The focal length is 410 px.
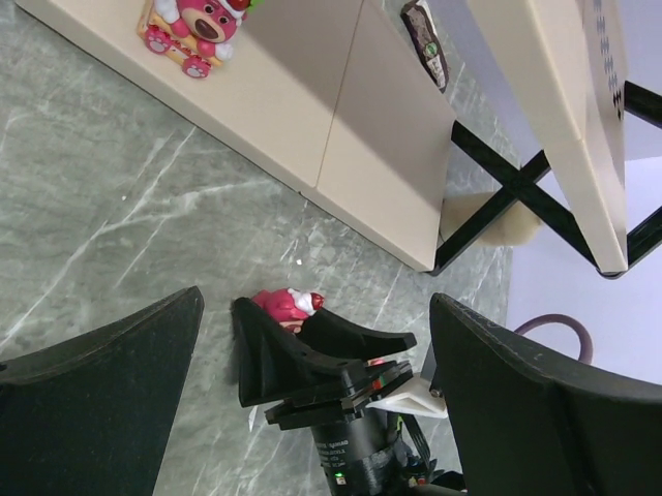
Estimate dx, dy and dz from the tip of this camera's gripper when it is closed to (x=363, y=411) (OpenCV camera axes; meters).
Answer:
(0.028, 0.089, 0.117)

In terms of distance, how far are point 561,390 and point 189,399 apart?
283 millimetres

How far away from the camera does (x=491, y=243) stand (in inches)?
22.08

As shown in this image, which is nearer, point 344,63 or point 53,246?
point 53,246

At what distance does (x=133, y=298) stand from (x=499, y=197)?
1.443 ft

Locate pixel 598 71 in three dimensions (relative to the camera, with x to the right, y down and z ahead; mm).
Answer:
(214, -142, 318)

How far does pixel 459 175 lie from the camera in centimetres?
65.5

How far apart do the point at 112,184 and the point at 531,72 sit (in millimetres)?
246

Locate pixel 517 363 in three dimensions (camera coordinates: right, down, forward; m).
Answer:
(0.038, 0.023, 0.082)

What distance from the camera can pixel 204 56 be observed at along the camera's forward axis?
9.90 inches

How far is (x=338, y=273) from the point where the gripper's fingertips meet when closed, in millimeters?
275

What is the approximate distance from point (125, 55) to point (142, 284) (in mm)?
144

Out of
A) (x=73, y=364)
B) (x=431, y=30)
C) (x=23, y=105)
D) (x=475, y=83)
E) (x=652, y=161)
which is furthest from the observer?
(x=652, y=161)

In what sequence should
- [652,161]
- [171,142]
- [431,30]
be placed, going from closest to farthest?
1. [171,142]
2. [431,30]
3. [652,161]

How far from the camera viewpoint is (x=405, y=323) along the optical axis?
52.1 cm

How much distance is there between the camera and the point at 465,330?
0.354 feet

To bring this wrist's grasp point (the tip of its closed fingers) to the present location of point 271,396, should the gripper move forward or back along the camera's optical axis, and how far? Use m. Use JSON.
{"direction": "forward", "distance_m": 0.127}

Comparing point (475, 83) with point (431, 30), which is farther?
point (475, 83)

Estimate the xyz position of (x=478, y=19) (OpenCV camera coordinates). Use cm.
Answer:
(6.0, -9.3, 16.1)

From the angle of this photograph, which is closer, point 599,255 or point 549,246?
point 599,255

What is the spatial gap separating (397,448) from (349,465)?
3.6 cm

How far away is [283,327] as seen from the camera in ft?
1.02

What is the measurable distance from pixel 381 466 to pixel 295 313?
0.12 m

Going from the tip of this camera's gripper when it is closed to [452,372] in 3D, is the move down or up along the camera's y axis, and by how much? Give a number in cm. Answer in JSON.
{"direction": "down", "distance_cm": 1.8}

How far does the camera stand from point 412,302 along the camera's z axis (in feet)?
1.75

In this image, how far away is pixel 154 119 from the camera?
280mm

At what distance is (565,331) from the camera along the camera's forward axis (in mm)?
779
